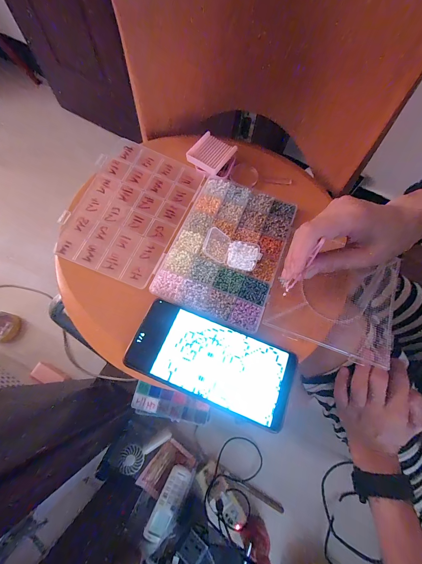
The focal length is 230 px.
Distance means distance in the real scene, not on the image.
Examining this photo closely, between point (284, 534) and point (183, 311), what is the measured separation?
62.4cm

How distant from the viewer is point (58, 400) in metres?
0.471

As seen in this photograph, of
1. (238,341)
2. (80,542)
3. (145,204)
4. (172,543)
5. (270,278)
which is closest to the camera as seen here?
(238,341)

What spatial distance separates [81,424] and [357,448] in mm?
494

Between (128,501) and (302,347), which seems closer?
(302,347)

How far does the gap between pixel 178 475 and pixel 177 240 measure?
0.525m

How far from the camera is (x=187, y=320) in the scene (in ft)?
0.829

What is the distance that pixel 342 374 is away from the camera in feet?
0.935

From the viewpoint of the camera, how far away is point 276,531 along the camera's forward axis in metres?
0.520

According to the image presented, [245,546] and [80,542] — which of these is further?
[245,546]

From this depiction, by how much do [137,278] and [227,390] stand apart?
15.8 cm

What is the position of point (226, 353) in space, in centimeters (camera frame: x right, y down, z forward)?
(1.6, 7.4, 24.0)

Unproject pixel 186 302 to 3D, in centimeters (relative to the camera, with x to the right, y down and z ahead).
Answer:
(-2.8, 2.3, 26.3)

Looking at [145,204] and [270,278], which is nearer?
[270,278]

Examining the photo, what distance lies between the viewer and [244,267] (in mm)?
270

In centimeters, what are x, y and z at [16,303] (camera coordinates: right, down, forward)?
(-56.9, 6.2, 67.8)

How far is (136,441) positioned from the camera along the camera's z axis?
52.1cm

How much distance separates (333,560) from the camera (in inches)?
19.88

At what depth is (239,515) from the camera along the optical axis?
51.6 cm

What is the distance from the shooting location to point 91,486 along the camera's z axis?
454mm

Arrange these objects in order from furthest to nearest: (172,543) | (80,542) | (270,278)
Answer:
1. (172,543)
2. (80,542)
3. (270,278)

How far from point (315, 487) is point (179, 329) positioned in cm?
61.1

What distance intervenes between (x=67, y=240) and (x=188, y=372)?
0.713 ft
